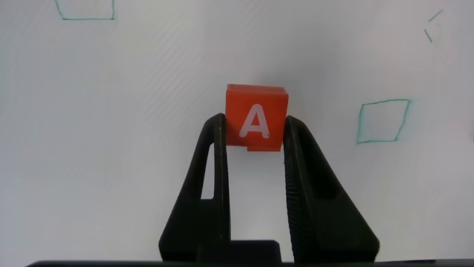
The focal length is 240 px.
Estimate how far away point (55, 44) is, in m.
0.191
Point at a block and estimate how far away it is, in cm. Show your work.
Location: (255, 102)
Opposite edges: (225, 116), (285, 119)
Apparent size = sqrt((285 - 225)^2 + (119 - 116)^2) = 60 px
True size ≈ 2.9 cm
Distance = focal length * true size / apparent size = 240 * 2.9 / 60 = 11.6 cm
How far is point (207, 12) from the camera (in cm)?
18.2
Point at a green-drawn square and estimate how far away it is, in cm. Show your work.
Location: (392, 139)
Opposite edges: (359, 122), (405, 119)
Apparent size = sqrt((405 - 359)^2 + (122 - 119)^2) = 46 px
True size ≈ 4.3 cm
Distance = focal length * true size / apparent size = 240 * 4.3 / 46 = 22.4 cm
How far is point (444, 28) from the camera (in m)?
0.187
